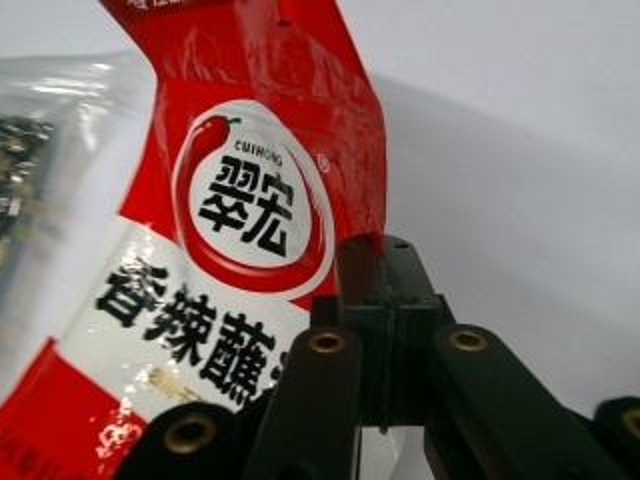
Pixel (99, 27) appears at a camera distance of 25.2 centimetres.
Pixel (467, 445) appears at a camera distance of 6.0 centimetres.
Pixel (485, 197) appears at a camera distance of 17.1 centimetres.
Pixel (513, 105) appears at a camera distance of 18.2 centimetres.
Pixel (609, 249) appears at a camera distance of 15.5 centimetres.
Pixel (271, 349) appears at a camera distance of 14.7 centimetres.
